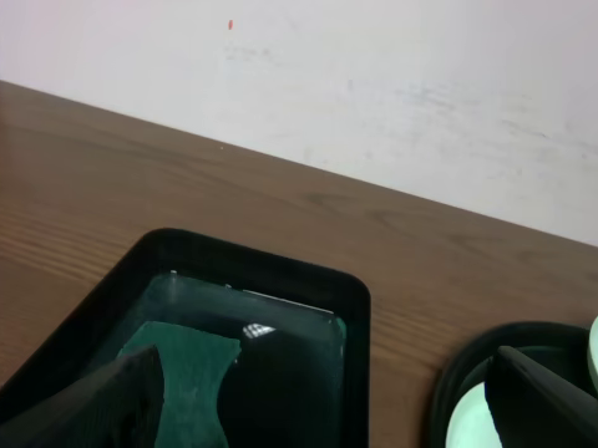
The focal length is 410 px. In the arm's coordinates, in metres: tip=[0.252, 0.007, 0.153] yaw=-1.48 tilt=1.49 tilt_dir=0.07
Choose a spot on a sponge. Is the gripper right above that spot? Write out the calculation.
Sponge: pixel (193, 372)
Going straight down, the gripper lands: below the image
Error right in the image ~ -0.045 m
Error up in the image ~ 0.098 m
Image right, in the arm's axes = (cos(yaw), sin(yaw)) = (cos(-1.48), sin(-1.48)) = (0.091, -0.996)
Image up, in the arm's axes = (-sin(yaw), cos(yaw)) = (0.996, 0.091)
Move = error right * image right + error up * image up = -0.045 * (0.091, -0.996) + 0.098 * (0.996, 0.091) = (0.094, 0.054) m
Goal = tip + move = (0.252, 0.007) + (0.094, 0.054) = (0.346, 0.061) m
Distance to move = sqrt(0.094**2 + 0.054**2) = 0.108 m
Lined up (within 0.02 m)? 0.108 >= 0.02, so no
